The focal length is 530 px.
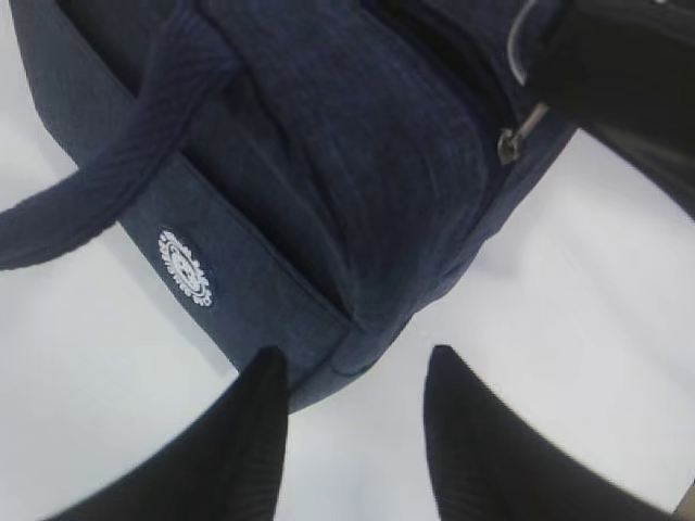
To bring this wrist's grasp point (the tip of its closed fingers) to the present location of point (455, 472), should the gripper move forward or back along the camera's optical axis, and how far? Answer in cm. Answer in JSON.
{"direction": "back", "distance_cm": 2.6}

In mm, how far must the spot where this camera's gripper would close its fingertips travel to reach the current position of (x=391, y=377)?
207

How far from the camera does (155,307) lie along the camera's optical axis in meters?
0.309

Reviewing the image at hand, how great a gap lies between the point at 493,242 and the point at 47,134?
0.933 feet

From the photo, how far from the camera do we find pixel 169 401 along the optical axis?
0.976 feet

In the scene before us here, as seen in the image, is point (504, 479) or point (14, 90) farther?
point (14, 90)

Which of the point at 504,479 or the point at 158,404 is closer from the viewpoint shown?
the point at 504,479

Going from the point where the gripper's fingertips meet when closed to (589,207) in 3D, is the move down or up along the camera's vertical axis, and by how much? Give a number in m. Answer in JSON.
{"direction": "up", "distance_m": 0.056}

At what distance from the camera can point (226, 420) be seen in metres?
0.086

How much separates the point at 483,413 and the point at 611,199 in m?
0.335

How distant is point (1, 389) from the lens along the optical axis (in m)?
0.286

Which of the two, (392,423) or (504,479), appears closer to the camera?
(504,479)

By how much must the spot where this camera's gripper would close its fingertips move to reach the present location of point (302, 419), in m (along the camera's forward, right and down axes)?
(0.185, -0.028, 0.069)

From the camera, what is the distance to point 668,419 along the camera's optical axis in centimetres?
34.2

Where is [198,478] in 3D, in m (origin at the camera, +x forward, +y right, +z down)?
(0.069, -0.019, 0.030)

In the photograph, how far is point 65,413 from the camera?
0.288 meters

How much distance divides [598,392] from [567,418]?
0.028 meters

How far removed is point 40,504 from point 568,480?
29.6cm

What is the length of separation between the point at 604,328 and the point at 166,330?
274 mm

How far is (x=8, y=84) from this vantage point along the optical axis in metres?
0.325

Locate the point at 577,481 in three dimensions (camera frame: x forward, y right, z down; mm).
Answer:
(71, 30, 31)

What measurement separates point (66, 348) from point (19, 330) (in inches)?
1.08

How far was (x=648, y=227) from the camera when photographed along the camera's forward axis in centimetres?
37.5

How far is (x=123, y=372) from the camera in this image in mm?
297

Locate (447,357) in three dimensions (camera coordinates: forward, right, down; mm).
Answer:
(113, 21, 24)
